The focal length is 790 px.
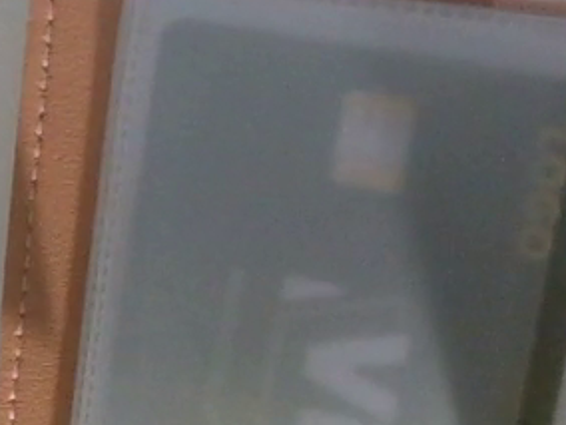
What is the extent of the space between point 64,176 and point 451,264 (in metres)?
0.052

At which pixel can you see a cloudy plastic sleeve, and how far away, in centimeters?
[116, 364], 10.3 centimeters

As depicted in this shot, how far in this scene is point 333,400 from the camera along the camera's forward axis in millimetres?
97

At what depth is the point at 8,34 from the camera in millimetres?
110

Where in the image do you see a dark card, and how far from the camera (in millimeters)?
(393, 304), 96 millimeters

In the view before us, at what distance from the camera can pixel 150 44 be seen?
0.100 meters

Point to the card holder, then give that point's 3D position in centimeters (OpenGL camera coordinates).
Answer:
[24, 264], at (-3.6, -0.7, -10.8)

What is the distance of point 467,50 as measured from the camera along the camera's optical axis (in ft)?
0.312

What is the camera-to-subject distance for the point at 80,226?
4.14 inches

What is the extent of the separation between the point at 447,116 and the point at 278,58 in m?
0.022

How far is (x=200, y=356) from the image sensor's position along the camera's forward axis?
0.100 m

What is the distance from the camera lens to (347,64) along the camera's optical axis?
9.7 centimetres

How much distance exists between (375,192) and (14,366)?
0.055m

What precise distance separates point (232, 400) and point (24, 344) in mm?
31

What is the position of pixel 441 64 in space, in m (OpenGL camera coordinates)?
(0.019, 0.018, -0.095)

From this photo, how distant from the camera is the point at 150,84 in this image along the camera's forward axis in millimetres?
101

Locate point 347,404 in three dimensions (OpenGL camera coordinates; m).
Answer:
(0.008, -0.024, -0.097)
